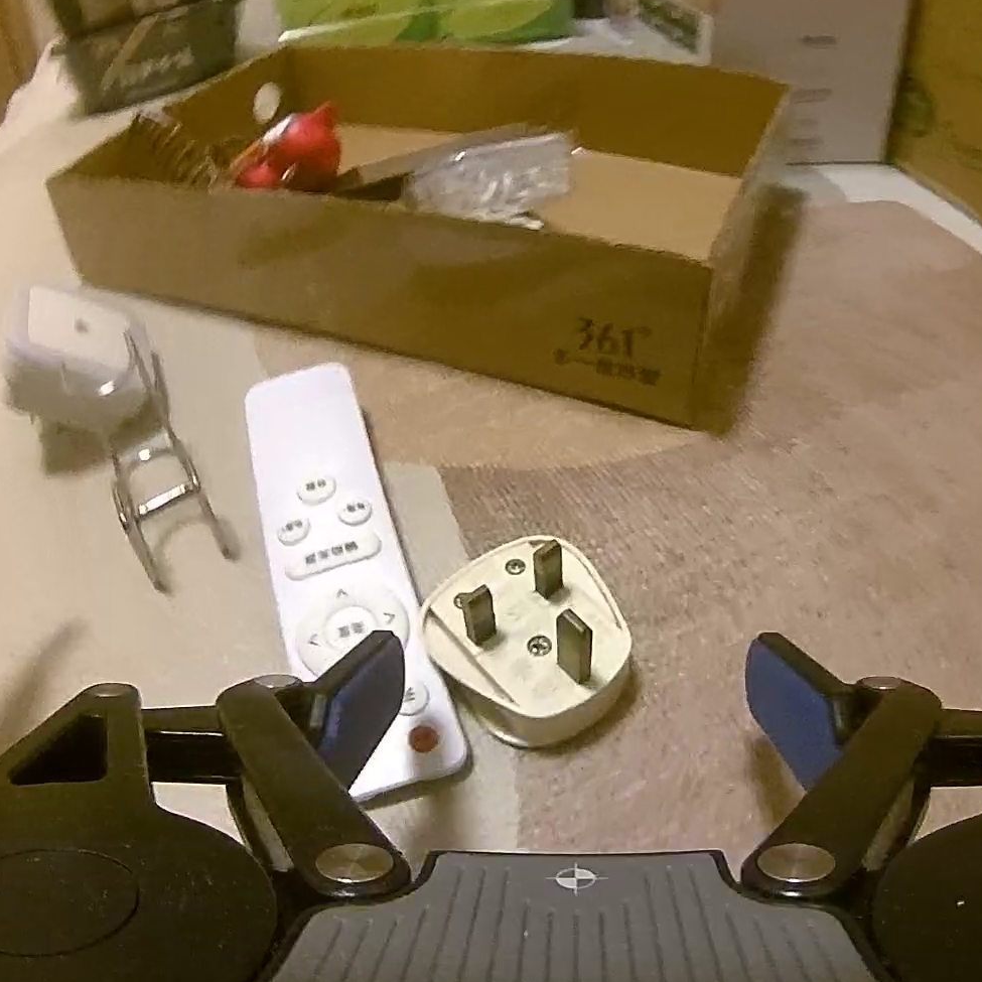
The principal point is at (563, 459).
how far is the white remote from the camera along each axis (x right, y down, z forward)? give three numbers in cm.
(-6.5, 2.9, 20.0)
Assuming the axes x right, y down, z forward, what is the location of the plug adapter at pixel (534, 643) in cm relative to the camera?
(-1.0, 4.3, 18.2)
